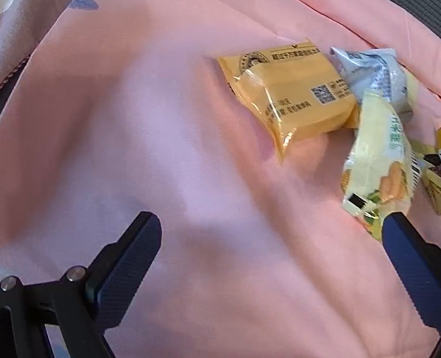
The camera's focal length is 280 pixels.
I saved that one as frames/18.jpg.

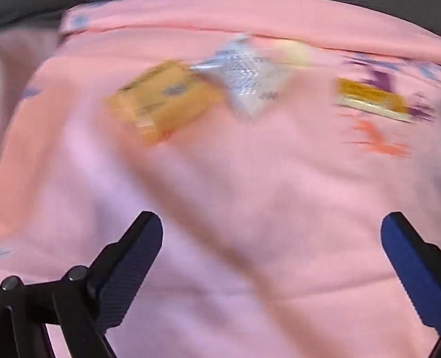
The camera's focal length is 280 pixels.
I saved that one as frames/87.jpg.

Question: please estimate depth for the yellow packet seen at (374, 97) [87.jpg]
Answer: I'd estimate 26.3 centimetres.

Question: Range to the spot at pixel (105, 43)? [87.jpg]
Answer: It's roughly 29.2 centimetres from the lens.

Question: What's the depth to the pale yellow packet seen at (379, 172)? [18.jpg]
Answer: Depth: 14.1 centimetres.

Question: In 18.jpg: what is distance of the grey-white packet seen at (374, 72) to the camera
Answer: The camera is 16.9 centimetres from the grey-white packet seen at (374, 72).

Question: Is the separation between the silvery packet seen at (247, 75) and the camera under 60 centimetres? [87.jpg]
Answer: yes

